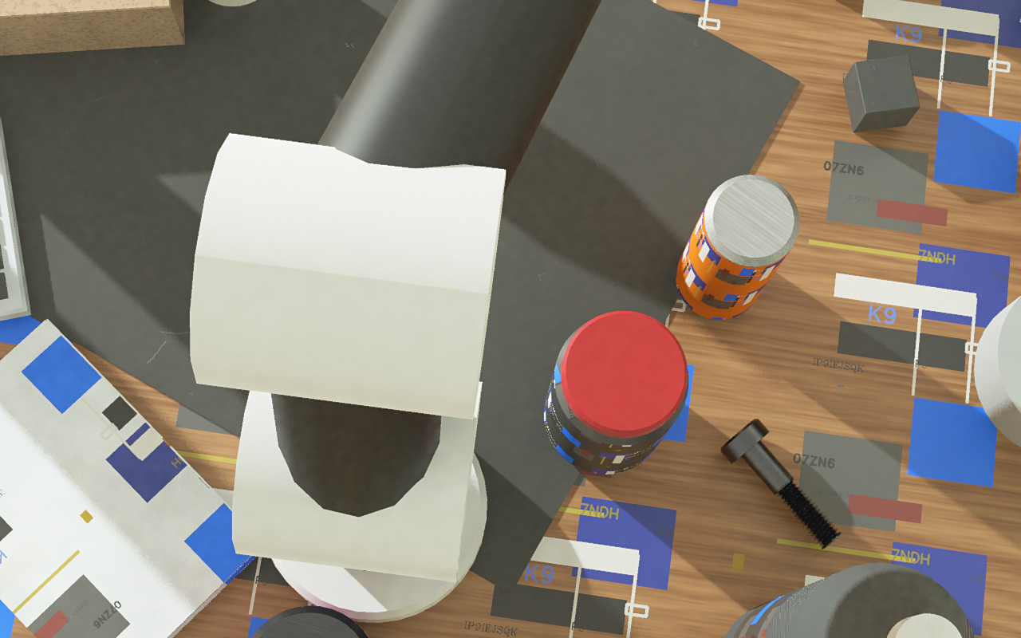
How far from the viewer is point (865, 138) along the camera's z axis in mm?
1113

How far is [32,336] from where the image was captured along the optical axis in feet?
3.43

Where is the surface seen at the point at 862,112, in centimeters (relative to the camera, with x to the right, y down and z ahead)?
(22.0, -12.9, 108.5)

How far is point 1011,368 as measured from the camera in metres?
1.03

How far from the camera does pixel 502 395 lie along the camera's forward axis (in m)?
1.06

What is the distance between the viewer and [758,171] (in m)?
1.10

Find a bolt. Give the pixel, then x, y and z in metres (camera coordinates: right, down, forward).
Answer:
(778, 478), at (0.160, 0.095, 1.036)

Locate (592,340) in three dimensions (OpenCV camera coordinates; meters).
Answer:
(0.044, 0.011, 0.937)

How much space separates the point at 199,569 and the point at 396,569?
208 millimetres

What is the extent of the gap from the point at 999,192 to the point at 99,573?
0.60 meters

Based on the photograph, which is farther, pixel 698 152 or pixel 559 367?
pixel 698 152

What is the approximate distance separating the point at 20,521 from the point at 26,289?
0.14m

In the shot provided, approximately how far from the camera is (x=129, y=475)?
3.372 feet

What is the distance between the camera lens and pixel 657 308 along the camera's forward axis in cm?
108.0

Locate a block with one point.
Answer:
(881, 93)

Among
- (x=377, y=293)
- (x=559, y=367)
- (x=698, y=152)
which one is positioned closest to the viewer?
(x=377, y=293)

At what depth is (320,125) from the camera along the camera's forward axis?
43.33 inches

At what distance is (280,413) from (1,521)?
1.081ft

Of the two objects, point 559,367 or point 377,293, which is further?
point 559,367
